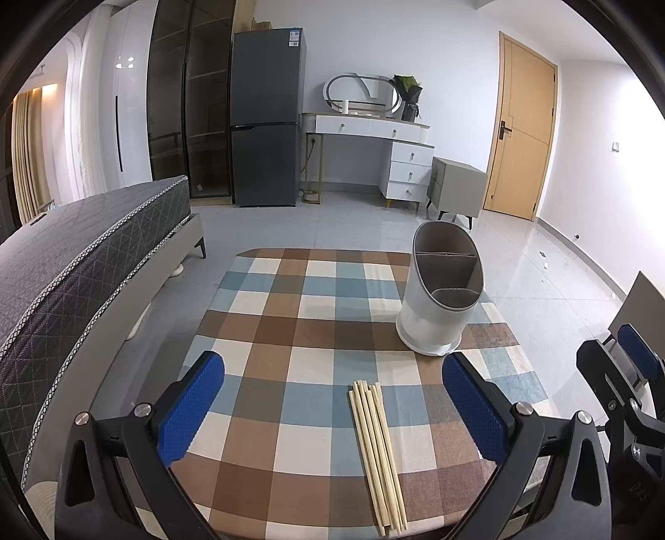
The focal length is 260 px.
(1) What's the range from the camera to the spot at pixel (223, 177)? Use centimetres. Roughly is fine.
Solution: 178 cm
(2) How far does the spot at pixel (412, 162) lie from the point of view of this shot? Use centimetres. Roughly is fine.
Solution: 172 cm
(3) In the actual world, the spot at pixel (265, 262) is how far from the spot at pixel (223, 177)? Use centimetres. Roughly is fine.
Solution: 162 cm
